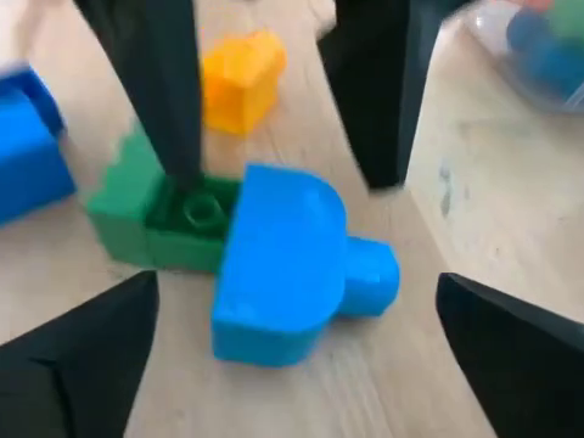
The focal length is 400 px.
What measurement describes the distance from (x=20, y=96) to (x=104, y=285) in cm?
9.9

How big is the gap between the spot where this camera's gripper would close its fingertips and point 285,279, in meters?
0.005

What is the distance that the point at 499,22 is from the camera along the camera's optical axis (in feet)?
0.907

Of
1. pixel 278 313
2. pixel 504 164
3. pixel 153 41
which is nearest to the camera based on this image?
pixel 153 41

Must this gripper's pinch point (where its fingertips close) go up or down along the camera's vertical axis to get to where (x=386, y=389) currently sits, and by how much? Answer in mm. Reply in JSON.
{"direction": "down", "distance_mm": 37}

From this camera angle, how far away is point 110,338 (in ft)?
0.245

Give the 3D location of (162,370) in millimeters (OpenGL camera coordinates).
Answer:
(-42, -49, -125)

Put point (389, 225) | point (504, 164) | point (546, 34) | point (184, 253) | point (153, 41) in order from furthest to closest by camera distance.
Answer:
point (546, 34) > point (504, 164) > point (389, 225) > point (184, 253) > point (153, 41)

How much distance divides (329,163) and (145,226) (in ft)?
0.324

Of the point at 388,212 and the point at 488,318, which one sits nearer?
the point at 488,318

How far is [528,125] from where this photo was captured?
0.766 feet

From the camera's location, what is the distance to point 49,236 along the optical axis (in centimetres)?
14.9

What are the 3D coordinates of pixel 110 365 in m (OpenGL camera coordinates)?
(-0.036, -0.029, -0.075)

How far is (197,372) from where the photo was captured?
12.6cm

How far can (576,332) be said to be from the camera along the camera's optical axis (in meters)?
0.074

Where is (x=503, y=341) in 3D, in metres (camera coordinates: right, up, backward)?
(0.044, -0.025, -0.084)

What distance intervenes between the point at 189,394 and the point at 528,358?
0.094 metres

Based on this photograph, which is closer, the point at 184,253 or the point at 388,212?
the point at 184,253

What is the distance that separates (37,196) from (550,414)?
0.174 metres

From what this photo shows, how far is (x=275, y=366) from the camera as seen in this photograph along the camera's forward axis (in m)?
0.127

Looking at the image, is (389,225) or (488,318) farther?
(389,225)

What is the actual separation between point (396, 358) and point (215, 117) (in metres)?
0.134

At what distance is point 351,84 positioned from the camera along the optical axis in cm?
13.1

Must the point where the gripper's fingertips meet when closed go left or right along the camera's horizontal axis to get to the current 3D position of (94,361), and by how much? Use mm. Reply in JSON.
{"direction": "left", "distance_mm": 39}

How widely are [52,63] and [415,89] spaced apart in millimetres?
209

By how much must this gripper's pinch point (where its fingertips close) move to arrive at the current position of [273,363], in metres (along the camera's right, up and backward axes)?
(-0.009, -0.027, -0.014)

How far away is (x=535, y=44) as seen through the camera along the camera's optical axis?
24.4cm
